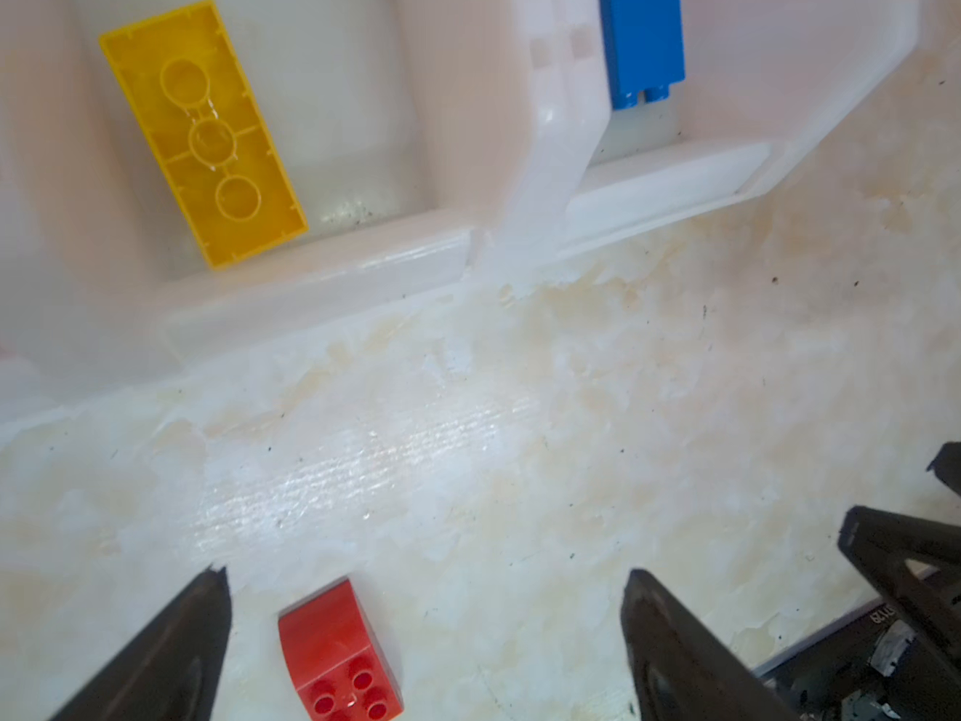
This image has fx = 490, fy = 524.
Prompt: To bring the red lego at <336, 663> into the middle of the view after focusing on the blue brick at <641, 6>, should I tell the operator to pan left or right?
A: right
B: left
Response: B: left

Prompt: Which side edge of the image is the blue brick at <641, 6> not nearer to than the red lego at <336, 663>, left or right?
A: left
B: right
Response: A: left

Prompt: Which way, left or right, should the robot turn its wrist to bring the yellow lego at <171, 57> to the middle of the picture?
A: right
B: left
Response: B: left

